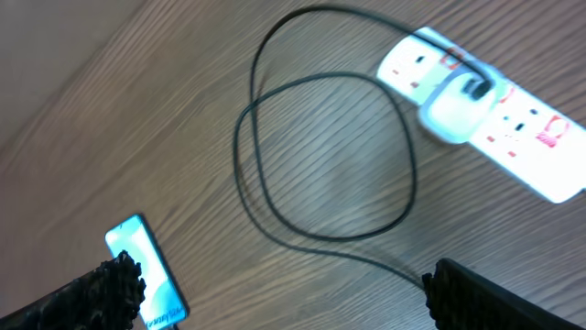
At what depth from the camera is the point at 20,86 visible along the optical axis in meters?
0.413

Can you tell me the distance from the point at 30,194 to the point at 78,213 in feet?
0.338

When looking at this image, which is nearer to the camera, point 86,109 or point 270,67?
point 270,67

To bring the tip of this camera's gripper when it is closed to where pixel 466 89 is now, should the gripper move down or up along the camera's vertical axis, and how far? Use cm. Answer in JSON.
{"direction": "up", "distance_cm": 9.7}

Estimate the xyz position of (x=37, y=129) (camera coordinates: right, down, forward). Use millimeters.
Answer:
(-399, -53, 465)

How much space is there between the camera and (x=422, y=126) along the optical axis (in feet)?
1.018

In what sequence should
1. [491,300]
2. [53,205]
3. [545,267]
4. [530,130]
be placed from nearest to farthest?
[491,300]
[530,130]
[545,267]
[53,205]

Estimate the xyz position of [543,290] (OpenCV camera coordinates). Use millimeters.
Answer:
(247, 123, 287)

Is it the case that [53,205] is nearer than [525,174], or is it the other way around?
[525,174]

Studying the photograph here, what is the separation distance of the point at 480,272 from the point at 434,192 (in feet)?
0.303

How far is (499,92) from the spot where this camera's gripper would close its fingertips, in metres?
0.247

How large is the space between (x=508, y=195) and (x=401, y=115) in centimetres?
13.0

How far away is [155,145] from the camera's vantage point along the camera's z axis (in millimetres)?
404

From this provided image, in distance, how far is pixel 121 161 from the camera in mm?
422

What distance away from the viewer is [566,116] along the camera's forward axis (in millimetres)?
275

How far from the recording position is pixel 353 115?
1.082 feet

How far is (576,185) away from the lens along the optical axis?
0.837ft

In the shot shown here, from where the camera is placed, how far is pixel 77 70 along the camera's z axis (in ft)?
1.436

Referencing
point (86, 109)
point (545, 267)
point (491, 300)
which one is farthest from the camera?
point (86, 109)

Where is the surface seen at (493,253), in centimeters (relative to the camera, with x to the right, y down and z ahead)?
(20.5, 9.1, 29.7)

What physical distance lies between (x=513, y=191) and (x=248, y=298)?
1.051ft

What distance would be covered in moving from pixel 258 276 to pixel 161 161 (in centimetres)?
20.0

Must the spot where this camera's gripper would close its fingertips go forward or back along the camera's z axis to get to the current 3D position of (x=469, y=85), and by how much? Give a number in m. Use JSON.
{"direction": "forward", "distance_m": 0.150}

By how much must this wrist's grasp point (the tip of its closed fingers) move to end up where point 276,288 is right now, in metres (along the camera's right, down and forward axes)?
(-0.017, 0.119, 0.270)

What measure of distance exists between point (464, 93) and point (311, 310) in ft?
0.930

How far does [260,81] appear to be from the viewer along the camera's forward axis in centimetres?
35.8

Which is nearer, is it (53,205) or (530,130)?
(530,130)
